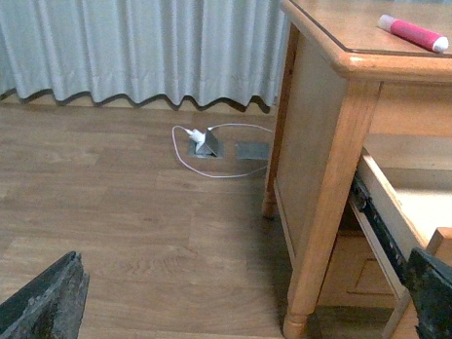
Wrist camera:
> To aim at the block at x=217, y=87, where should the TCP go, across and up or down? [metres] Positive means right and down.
Block not found.
